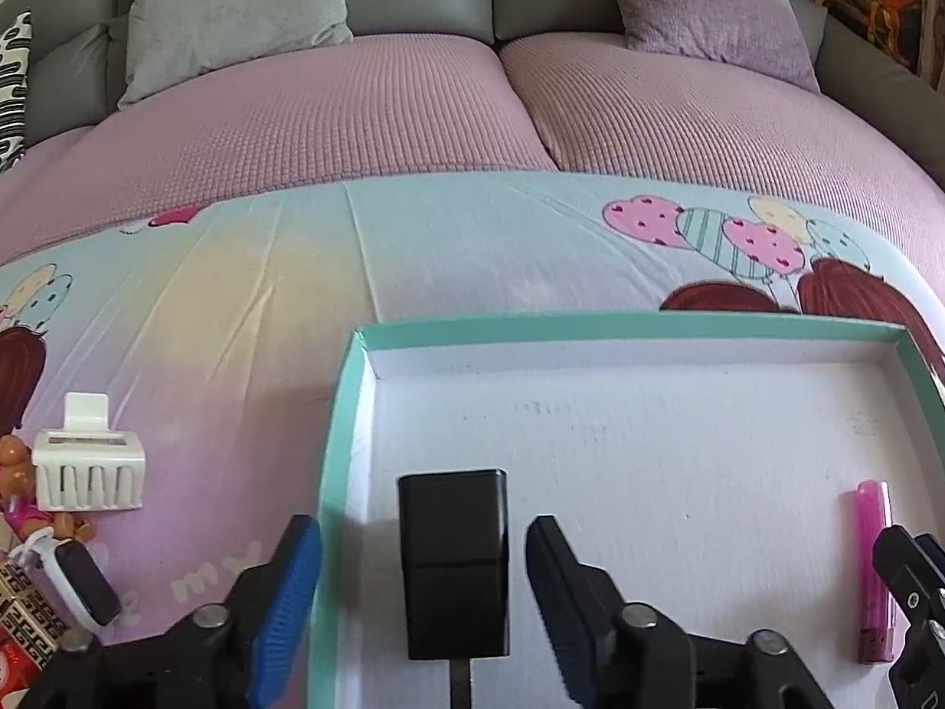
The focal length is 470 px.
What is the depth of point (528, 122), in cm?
40.2
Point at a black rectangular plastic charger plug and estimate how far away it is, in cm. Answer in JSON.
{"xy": [455, 566], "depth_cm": 11.6}
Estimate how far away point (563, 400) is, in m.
0.18
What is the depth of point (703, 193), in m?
0.27
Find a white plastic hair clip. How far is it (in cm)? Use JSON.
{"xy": [89, 466], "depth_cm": 15.4}
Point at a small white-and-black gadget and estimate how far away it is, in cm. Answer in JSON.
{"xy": [78, 573], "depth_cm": 13.7}
